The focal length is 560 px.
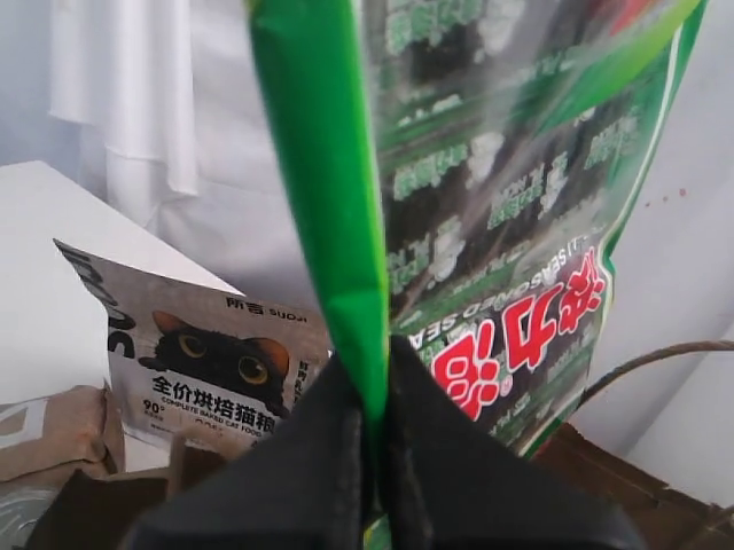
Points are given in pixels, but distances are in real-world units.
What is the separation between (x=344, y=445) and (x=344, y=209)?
0.103ft

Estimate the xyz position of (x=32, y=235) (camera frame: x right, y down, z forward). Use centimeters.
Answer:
(-46.0, -2.1, 78.9)

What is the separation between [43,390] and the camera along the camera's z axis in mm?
555

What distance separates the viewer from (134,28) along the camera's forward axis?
79.2 cm

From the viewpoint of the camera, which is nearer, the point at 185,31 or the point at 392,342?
the point at 392,342

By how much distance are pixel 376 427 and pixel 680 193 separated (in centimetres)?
57.1

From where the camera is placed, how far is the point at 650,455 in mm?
646

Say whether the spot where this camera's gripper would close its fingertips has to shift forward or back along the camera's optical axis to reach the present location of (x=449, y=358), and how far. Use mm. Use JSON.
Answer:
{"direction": "forward", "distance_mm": 37}

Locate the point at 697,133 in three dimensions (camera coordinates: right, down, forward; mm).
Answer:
(318, -112, 547)

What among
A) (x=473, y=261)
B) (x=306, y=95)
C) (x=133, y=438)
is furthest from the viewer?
(x=133, y=438)

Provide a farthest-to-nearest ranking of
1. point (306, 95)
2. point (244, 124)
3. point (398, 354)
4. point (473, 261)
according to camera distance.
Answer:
point (244, 124)
point (473, 261)
point (398, 354)
point (306, 95)

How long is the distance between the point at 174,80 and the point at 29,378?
45.1 cm

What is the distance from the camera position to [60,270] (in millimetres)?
731

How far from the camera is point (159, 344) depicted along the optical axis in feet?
1.511

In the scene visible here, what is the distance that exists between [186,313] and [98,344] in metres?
0.274

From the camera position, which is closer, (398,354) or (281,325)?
(398,354)

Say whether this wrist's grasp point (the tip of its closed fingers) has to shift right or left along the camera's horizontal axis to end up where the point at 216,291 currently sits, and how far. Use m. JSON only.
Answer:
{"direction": "left", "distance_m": 0.103}

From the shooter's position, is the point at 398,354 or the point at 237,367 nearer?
the point at 398,354

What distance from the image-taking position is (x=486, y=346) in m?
0.171

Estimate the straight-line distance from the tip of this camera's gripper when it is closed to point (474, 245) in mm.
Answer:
51

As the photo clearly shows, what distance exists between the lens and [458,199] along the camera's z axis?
0.133 meters

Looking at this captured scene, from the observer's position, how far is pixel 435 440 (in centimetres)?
7.5

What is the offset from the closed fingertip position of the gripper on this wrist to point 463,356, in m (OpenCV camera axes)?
(0.027, -0.003, 0.042)

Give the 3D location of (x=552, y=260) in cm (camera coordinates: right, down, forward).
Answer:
(6.0, 0.3, 18.2)

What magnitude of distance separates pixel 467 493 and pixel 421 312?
80 millimetres

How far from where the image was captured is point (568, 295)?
0.658 feet

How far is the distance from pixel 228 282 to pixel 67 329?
30.3 cm
